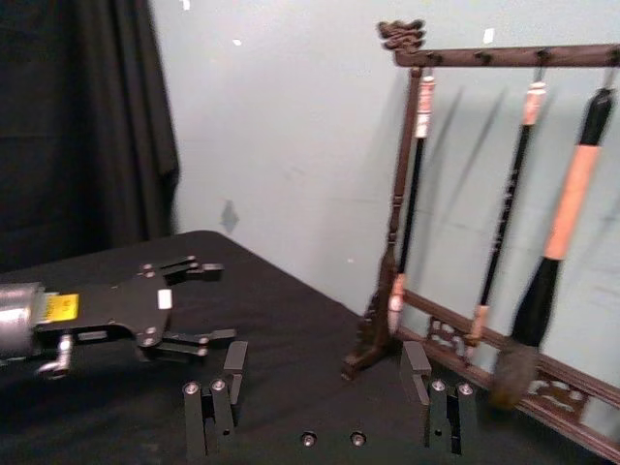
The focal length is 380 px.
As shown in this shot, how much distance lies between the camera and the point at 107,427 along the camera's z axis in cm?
35.5

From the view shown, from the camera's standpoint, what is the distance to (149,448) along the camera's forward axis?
13.30 inches

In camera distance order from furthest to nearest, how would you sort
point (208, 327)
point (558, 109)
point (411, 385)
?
point (208, 327) → point (558, 109) → point (411, 385)

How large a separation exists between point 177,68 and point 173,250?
1.299 ft

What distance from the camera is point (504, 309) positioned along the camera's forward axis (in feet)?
1.285

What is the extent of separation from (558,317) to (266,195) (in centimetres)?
46.8

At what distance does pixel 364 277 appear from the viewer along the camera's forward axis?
1.766 ft

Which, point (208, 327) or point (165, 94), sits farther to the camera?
point (165, 94)

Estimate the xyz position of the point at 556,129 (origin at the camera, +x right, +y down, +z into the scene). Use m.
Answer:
(0.211, -0.088, 0.321)

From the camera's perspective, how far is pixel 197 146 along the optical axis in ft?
2.721

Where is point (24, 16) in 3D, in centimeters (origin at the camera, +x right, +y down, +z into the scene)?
(-56.9, -43.4, 76.2)

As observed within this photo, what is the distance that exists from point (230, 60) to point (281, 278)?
1.279ft

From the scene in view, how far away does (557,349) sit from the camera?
1.171ft

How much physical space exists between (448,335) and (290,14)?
0.465m

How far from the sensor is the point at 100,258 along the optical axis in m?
0.692

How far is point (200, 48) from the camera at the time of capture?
729 millimetres

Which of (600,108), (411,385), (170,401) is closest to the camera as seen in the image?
(411,385)

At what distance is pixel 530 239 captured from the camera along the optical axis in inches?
14.04

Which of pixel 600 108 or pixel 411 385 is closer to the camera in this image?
pixel 411 385

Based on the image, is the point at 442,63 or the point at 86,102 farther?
the point at 86,102

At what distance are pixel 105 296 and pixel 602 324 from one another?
41.9 centimetres

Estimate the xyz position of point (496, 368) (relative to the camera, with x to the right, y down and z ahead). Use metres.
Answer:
(0.157, 0.113, 0.315)

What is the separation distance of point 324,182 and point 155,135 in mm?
532
